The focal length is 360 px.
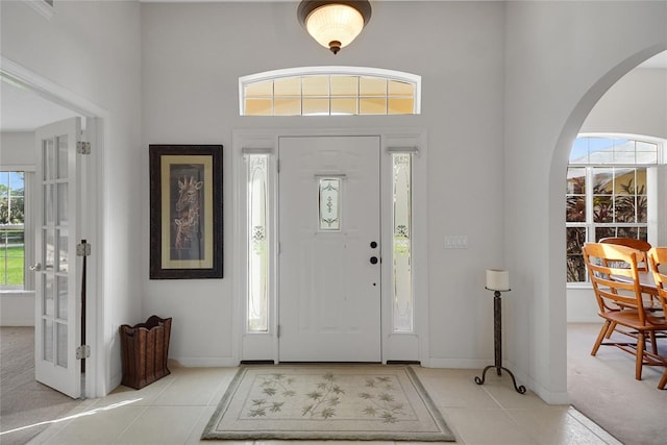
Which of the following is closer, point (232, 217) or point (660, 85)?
point (232, 217)

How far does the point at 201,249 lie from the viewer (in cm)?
327

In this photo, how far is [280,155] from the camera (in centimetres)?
332

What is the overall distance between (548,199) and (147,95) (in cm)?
353

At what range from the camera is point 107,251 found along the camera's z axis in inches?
110

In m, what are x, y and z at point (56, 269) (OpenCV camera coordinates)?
(-2.18, 0.37, 2.80)

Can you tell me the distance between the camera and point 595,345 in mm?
3469

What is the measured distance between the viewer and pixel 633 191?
4773mm

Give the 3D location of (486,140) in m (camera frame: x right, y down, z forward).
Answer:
(1.41, -0.76, 3.28)

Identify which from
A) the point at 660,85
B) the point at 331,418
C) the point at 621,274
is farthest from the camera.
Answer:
the point at 660,85

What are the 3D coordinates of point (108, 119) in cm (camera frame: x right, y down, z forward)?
(-177, -82, 281)

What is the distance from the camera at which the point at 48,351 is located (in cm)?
289

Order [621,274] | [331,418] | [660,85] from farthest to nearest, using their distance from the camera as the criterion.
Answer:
[660,85], [621,274], [331,418]

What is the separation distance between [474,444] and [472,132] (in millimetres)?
2486

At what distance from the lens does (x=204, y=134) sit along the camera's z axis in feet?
10.8

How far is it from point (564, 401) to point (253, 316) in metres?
2.59

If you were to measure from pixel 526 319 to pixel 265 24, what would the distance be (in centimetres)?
348

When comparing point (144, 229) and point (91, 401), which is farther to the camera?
point (144, 229)

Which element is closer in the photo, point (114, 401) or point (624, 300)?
point (114, 401)

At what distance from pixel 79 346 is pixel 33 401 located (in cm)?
50

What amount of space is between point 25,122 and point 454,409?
5.78m

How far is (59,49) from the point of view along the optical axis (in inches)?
90.7

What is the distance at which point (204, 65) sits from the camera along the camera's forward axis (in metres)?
3.30
